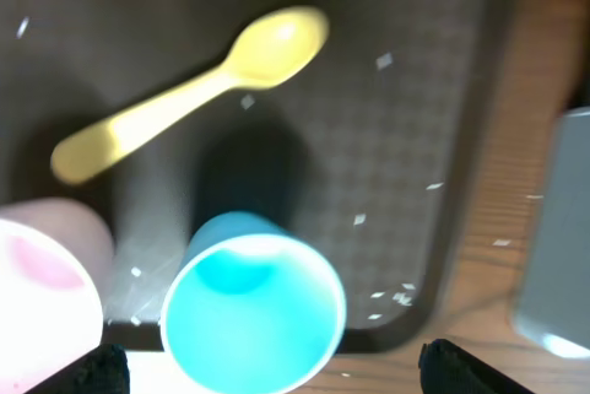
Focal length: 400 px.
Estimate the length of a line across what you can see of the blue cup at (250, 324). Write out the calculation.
True size ≈ 7.6 cm
Edges: (219, 393), (290, 236)
Size in the image = sqrt((290 - 219)^2 + (393 - 236)^2) = 172 px
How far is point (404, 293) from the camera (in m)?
0.278
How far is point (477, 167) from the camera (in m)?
0.267
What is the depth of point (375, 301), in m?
0.275
